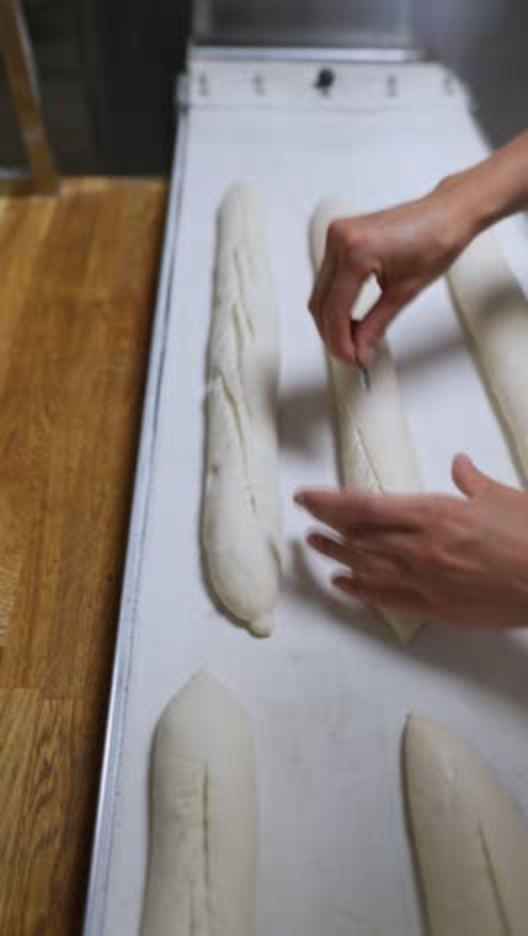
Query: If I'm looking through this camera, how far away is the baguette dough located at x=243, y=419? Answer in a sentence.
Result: By my estimate, the baguette dough located at x=243, y=419 is 80.5 cm from the camera.
